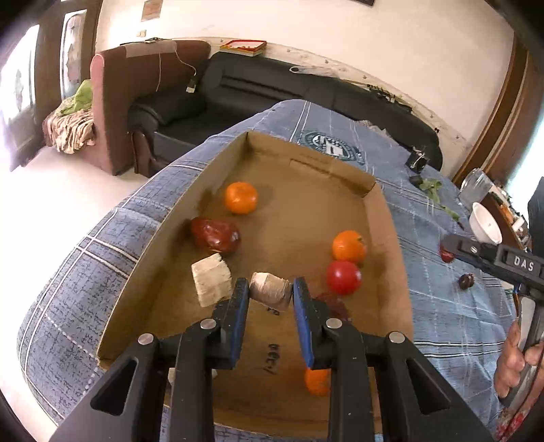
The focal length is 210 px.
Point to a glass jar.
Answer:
(476, 185)

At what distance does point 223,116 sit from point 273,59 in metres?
0.578

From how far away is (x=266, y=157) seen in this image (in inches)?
11.02

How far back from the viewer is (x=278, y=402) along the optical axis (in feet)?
0.338

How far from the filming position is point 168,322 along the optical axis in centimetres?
12.1

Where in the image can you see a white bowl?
[485,223]

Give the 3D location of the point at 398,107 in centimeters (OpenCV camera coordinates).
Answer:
(86.6, -82.4, 104.3)

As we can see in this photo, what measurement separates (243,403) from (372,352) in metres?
0.093

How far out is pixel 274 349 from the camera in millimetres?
128

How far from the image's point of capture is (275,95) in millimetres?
1157

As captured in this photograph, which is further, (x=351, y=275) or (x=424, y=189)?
(x=424, y=189)

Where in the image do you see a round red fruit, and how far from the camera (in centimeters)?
(343, 277), 15.6 centimeters

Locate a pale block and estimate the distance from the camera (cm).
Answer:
[211,284], 12.4 cm

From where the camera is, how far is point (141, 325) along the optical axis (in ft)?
0.363

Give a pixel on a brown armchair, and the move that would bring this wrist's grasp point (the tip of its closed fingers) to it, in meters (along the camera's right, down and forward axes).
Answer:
(136, 85), offset (-0.820, -0.908, 0.716)

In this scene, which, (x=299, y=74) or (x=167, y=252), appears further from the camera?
(x=299, y=74)

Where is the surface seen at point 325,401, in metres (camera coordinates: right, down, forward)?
(0.039, 0.123, 0.107)

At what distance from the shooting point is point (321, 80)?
3.457 feet

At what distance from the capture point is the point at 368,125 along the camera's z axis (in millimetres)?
930

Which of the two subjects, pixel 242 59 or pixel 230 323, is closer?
pixel 230 323

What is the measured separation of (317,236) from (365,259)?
0.198 ft

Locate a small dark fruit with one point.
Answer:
(466,281)

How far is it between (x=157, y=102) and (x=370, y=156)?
122.3cm
